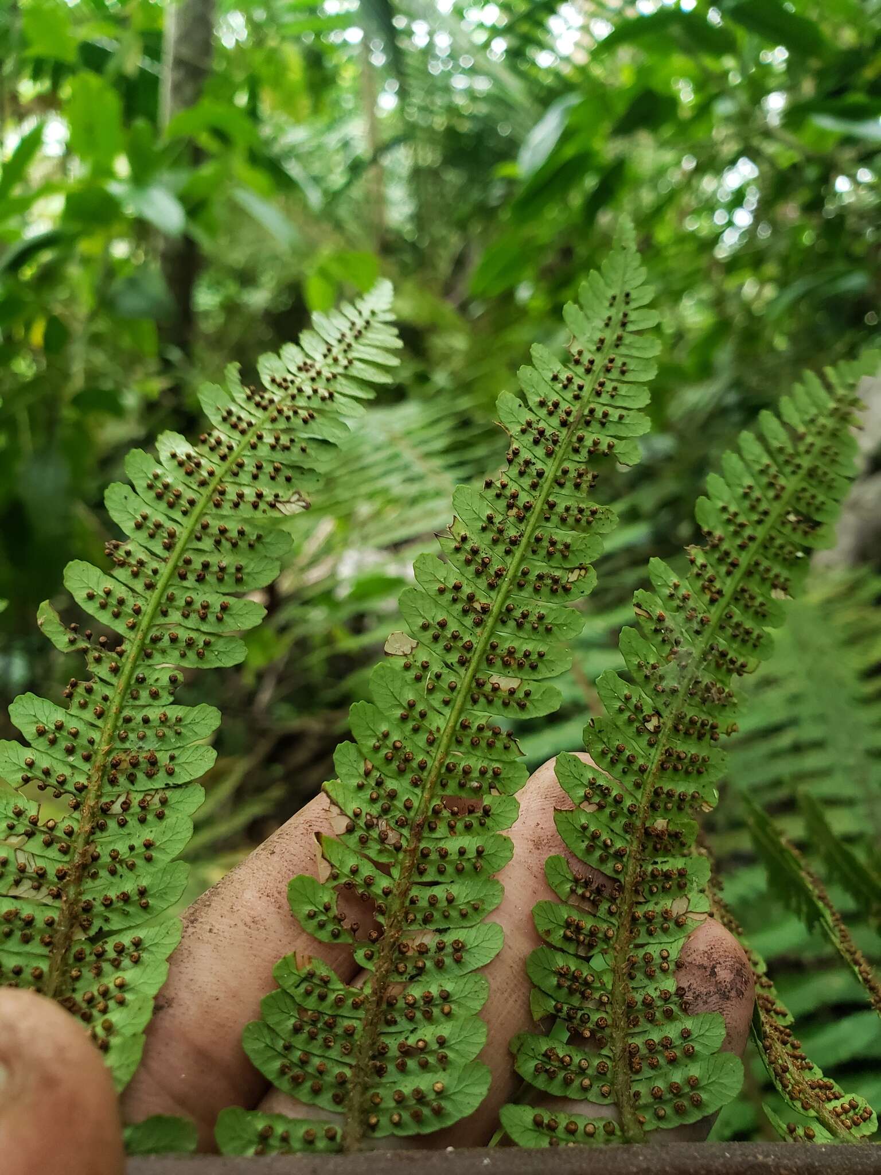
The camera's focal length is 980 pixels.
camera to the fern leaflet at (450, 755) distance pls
About 14.3 cm.
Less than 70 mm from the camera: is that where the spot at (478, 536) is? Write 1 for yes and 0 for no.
0
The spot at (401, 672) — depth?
Estimated at 14.5 cm.
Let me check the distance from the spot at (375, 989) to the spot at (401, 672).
Best guess: 4.4 cm.
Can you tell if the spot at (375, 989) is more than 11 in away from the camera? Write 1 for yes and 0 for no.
0
